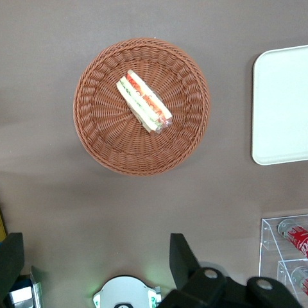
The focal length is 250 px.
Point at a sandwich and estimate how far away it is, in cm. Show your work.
Location: (143, 101)
Edge pixels: (132, 111), (154, 93)
Apparent size = √((154 - 132)² + (111 - 93)²) = 28 px
Actual size ≈ 5.6 cm
Depth = focal length · actual size / apparent size = 250 · 5.6 / 28 = 50.0 cm
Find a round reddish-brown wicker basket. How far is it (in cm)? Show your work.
Location: (102, 127)
Edge pixels: (141, 38), (141, 175)
Apparent size = 175 - 38 = 137 px
Actual size ≈ 29.0 cm
Depth = focal length · actual size / apparent size = 250 · 29.0 / 137 = 52.9 cm
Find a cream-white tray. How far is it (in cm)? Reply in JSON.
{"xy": [288, 102], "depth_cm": 57.4}
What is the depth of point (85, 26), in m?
0.534
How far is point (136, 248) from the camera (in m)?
0.697
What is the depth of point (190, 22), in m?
0.529
